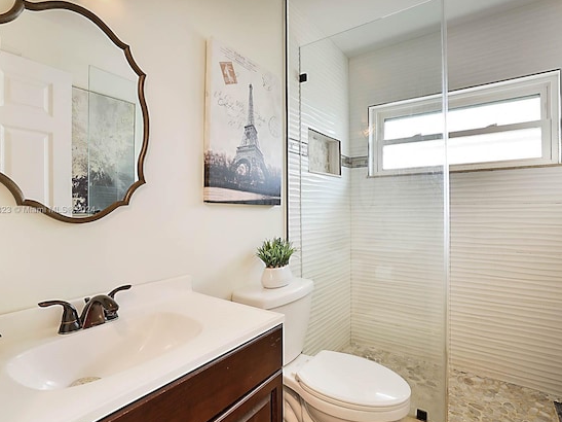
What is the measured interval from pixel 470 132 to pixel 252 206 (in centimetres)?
173

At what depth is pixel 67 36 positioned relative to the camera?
1.00m

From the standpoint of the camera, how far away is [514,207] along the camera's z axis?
211 centimetres

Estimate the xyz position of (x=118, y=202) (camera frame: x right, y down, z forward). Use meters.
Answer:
(-0.55, -0.03, 1.11)

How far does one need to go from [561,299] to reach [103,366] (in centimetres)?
251

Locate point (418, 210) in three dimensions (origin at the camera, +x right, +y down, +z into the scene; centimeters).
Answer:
(88, 0, 202)

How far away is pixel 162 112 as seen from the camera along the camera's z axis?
4.17 feet

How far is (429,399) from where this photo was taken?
1821 mm

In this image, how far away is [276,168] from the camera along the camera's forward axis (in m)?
1.85

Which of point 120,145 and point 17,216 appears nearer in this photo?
point 17,216

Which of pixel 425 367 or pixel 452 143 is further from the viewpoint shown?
pixel 452 143

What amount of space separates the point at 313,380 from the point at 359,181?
139 centimetres

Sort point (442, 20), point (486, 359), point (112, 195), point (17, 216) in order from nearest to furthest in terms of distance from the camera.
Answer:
point (17, 216) → point (112, 195) → point (442, 20) → point (486, 359)

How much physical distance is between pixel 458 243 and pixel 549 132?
0.91 meters

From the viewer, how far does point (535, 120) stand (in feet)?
6.83

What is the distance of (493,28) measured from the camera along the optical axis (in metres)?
2.17

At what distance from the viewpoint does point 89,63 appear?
105 centimetres

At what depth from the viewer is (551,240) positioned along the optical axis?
2.00m

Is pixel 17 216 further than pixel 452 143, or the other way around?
pixel 452 143

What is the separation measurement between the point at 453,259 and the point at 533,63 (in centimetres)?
141

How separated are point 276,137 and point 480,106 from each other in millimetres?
1564

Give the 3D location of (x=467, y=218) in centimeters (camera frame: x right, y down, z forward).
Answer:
(135, 6, 227)

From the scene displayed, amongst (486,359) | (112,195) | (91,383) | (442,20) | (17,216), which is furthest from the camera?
(486,359)
